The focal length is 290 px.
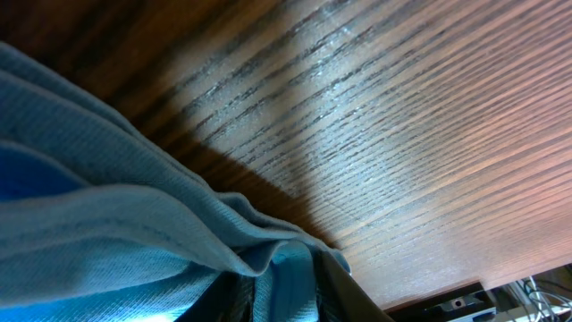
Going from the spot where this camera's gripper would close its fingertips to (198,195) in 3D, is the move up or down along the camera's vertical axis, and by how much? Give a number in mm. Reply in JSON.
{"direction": "up", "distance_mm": 27}

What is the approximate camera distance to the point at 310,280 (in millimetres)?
89

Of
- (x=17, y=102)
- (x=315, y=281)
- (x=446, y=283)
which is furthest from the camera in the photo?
(x=446, y=283)

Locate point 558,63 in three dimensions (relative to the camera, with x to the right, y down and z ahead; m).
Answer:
(0.061, -0.021, 0.064)

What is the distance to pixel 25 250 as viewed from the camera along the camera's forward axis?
52mm

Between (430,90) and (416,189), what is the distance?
0.138 feet

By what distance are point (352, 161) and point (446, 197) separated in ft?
0.167

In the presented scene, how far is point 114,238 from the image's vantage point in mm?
61

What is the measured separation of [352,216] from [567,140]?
71 millimetres

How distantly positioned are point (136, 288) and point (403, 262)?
13.0cm

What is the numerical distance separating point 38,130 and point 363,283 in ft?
0.552

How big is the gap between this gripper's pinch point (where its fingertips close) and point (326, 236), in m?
0.022

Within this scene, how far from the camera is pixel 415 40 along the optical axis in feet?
0.171

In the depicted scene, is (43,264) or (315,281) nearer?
(43,264)

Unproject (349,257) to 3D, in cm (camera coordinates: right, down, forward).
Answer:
(3.0, 4.4, 13.0)

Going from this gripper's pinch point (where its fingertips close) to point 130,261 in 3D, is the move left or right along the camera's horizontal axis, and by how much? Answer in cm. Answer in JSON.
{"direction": "left", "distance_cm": 3.6}

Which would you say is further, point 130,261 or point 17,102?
point 130,261

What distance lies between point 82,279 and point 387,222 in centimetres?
9.6

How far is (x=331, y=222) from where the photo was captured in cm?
10.0

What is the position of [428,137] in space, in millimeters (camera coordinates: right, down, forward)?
(37, -6, 75)

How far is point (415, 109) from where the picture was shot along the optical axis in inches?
2.59

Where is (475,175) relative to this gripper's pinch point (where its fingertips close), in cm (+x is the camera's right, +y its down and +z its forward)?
(6.4, -3.0, 0.1)

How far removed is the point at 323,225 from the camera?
10.1cm

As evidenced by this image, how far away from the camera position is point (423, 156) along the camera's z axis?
81 millimetres

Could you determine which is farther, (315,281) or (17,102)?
(315,281)

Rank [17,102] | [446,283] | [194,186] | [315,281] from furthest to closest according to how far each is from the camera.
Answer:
[446,283] → [315,281] → [194,186] → [17,102]

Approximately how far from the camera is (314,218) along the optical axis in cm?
9.5
